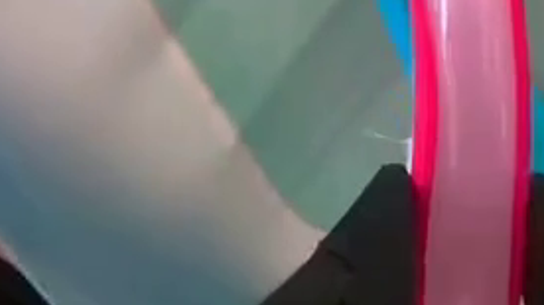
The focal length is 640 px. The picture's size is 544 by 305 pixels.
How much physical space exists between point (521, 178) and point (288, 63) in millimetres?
104

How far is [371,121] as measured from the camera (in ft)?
0.60

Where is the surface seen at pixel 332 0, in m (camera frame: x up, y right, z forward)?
(0.042, 0.016, 0.174)

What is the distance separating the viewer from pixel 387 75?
175 mm

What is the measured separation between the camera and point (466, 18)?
0.09 meters

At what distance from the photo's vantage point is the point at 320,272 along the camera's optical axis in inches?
2.84

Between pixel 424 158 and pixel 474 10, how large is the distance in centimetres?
2.4

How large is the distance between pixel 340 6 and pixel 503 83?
88 millimetres

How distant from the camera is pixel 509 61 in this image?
0.301ft

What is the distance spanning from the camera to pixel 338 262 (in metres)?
0.07

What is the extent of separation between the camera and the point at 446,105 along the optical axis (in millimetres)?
93

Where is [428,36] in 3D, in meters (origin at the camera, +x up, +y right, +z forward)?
(0.018, 0.024, 0.096)

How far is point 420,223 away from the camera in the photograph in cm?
8.9

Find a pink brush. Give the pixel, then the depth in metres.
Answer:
(460,24), 0.092 metres

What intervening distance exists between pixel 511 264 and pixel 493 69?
29mm
